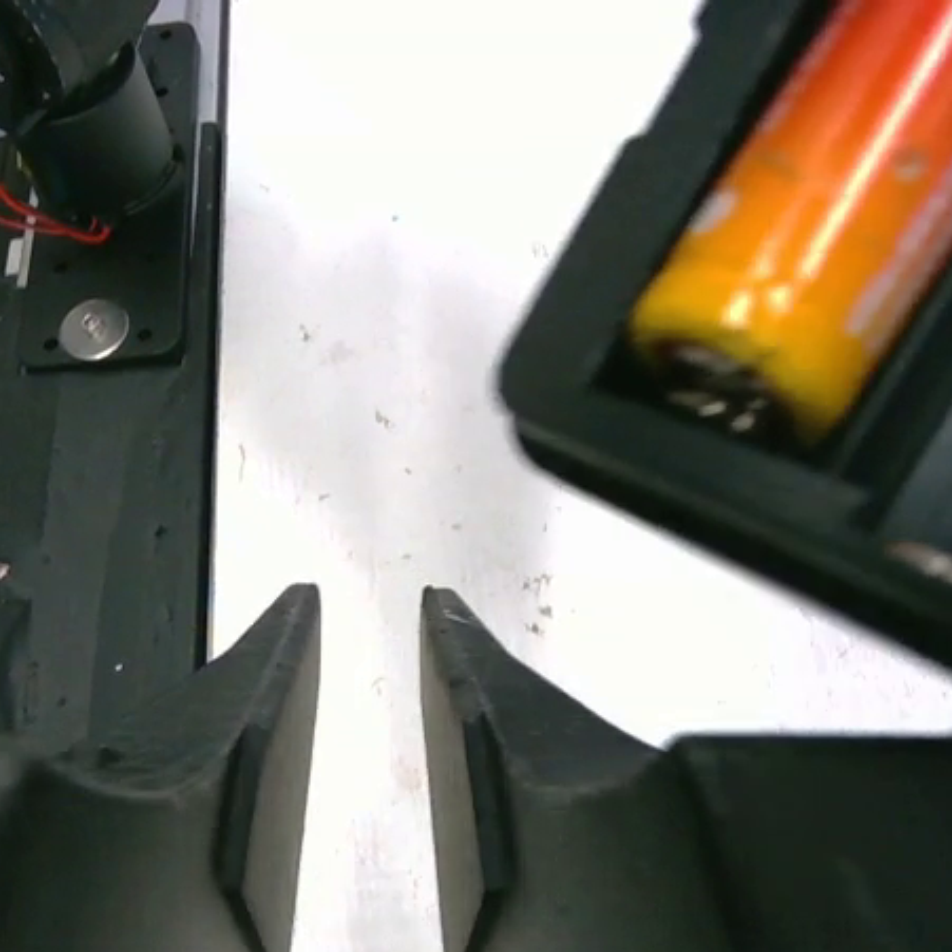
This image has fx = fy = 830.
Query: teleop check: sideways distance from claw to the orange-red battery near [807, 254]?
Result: My estimate is 2 cm to the right.
